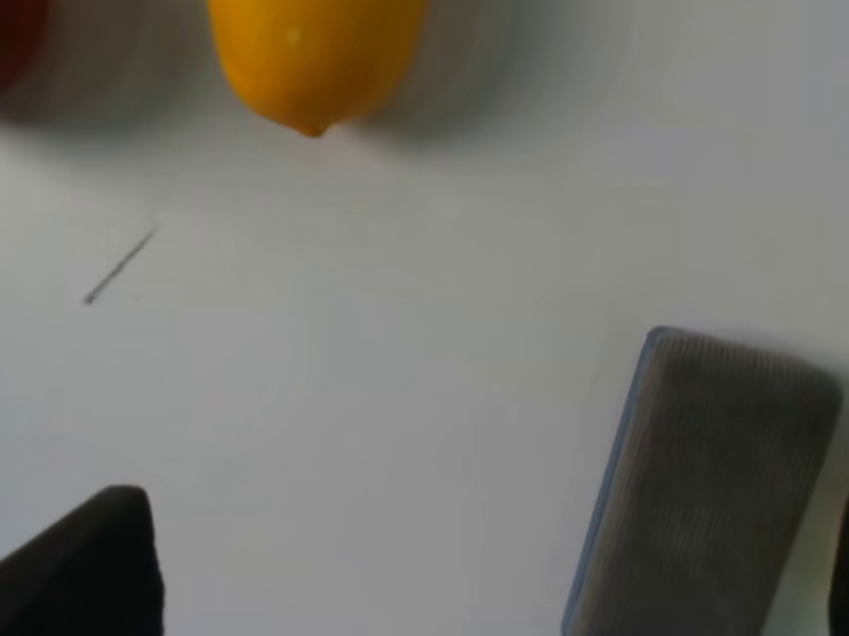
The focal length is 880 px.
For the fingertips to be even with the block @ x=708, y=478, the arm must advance 0.122 metres.
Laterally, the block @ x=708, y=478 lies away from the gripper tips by 0.075 metres to the right.
